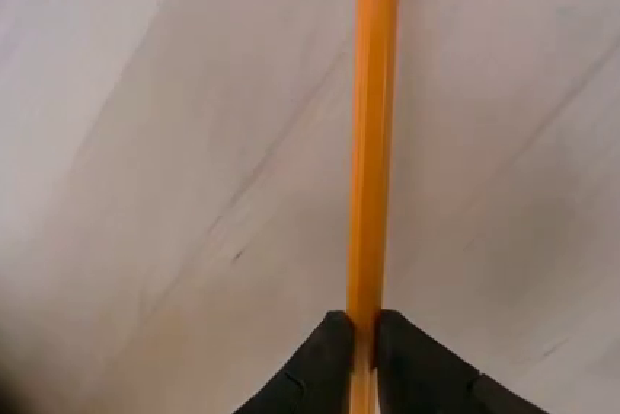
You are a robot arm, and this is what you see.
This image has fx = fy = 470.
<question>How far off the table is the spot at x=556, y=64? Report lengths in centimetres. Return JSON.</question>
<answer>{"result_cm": 0.0}</answer>
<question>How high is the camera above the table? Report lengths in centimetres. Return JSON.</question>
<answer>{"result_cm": 11.6}</answer>
